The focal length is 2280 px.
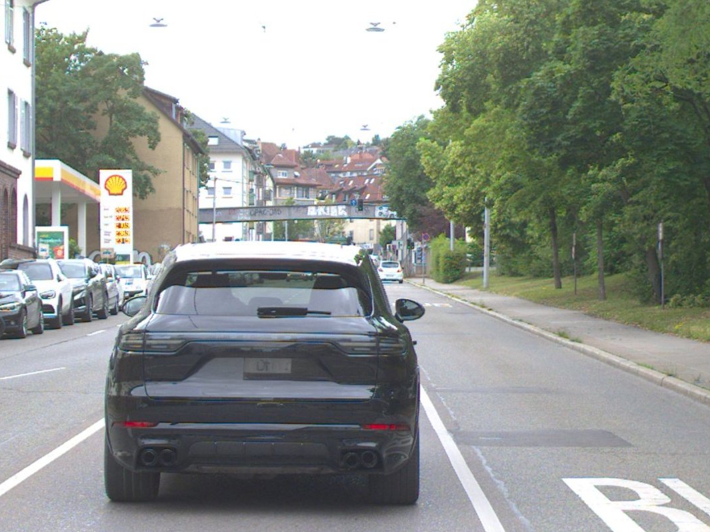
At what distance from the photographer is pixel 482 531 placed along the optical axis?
44.1 feet

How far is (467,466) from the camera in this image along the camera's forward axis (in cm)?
1765

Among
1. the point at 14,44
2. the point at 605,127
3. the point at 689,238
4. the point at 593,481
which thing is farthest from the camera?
the point at 14,44

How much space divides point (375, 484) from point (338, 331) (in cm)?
95

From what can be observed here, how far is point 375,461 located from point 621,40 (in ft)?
101

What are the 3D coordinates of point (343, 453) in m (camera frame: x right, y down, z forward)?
(-0.07, 1.09, 13.33)

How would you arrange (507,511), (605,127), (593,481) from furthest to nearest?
1. (605,127)
2. (593,481)
3. (507,511)

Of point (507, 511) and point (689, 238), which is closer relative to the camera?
point (507, 511)

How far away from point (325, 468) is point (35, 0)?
62938 millimetres

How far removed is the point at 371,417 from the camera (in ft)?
43.5

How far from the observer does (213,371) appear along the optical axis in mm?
13351

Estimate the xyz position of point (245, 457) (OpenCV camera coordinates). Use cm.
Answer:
(-64, 110, 1320)

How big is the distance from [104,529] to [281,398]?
4.17 feet

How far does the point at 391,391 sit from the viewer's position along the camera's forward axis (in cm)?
1344

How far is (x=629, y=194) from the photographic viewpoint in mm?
57368

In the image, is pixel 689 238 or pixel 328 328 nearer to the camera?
pixel 328 328

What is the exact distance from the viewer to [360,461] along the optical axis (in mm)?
13375

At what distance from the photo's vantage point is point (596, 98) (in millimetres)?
47386

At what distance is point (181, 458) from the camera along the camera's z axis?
13.3 m

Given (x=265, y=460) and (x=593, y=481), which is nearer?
(x=265, y=460)

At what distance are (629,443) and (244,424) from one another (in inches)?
297

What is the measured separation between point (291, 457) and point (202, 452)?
0.54 meters

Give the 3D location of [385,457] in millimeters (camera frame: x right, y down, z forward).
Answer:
(175, 1104, 13258)
